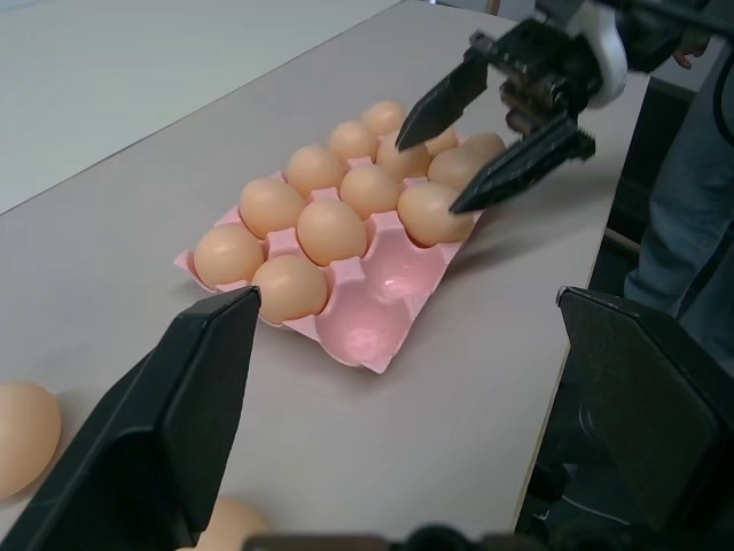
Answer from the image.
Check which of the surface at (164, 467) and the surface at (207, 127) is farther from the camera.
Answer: the surface at (207, 127)
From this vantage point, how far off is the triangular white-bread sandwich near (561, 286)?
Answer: I can't see the triangular white-bread sandwich here.
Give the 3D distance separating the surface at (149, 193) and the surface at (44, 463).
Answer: 8.0 inches
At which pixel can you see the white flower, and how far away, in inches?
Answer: The camera can't see the white flower from here.
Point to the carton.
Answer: (373, 333)
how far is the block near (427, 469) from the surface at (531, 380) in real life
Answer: I don't see any block in this image.
